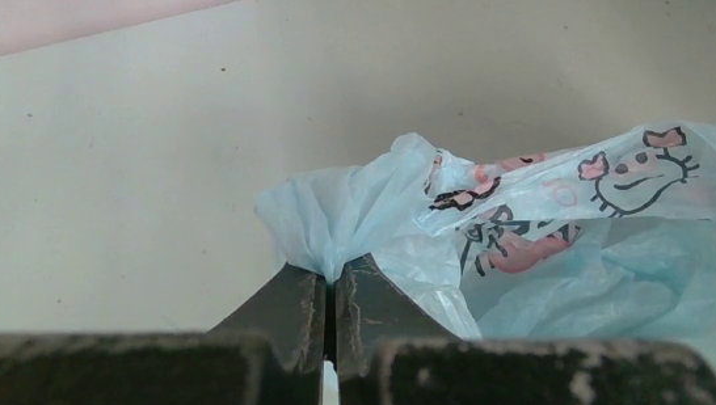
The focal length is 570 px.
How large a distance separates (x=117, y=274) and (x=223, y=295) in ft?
0.319

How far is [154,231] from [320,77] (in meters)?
0.224

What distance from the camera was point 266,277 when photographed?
460 mm

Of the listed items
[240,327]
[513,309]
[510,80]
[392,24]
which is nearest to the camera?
[240,327]

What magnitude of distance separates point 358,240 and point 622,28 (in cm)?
56.8

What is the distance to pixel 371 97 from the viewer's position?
0.555 metres

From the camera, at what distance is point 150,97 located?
22.80 inches

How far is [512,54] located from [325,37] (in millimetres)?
198

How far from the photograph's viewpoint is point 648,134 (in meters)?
0.292

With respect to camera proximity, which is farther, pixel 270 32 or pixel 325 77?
pixel 270 32

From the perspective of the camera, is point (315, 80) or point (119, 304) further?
point (315, 80)

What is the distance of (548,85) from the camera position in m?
0.546

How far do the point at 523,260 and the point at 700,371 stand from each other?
0.378 meters

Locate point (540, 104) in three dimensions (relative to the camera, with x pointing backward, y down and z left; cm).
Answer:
(-53.3, -9.3, -17.3)

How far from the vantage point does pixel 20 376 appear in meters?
0.033

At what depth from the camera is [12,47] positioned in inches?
24.92

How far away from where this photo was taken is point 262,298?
95 millimetres

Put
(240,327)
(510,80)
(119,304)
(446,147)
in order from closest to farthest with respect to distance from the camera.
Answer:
(240,327)
(119,304)
(446,147)
(510,80)

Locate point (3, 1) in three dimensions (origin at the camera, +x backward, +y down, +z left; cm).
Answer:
(-58.6, -21.8, 38.7)

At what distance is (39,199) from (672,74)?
61.4 centimetres

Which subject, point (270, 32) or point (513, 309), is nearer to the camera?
point (513, 309)

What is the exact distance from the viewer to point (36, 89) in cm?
59.9

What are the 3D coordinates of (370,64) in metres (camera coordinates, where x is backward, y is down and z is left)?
(-0.579, -0.143, -0.013)
